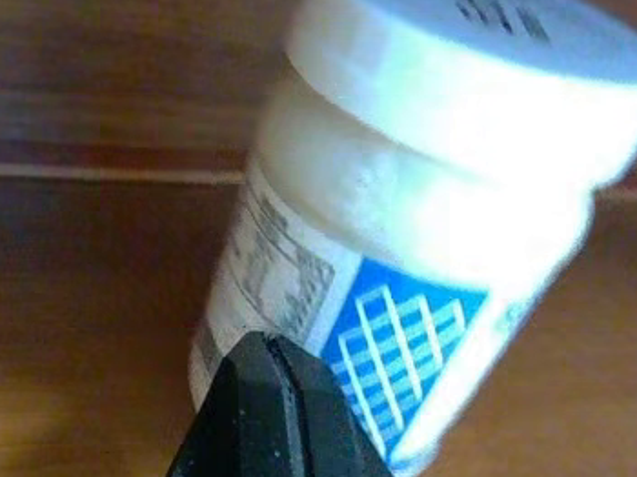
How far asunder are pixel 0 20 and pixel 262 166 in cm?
12.8

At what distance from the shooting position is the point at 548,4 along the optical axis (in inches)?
4.96

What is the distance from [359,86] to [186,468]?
57 millimetres

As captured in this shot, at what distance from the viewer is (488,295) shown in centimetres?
12.0

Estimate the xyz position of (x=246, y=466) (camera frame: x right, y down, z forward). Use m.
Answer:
(-0.008, 0.024, 0.074)

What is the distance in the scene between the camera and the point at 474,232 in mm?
112

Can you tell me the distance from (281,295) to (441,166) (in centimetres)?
3.5

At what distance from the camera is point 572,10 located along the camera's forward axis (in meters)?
0.127

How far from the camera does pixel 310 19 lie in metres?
0.103

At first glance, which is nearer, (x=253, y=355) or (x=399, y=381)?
(x=253, y=355)

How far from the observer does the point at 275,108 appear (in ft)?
0.391

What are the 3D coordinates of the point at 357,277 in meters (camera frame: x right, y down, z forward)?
(0.006, 0.006, 0.118)

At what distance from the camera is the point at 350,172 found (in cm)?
11.2

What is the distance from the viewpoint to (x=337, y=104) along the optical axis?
0.108 m

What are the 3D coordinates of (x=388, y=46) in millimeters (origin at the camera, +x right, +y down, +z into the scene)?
(9, -26, 101)

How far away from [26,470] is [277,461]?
0.091 metres

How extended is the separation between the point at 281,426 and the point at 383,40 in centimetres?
5.3

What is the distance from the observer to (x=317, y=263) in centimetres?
12.0
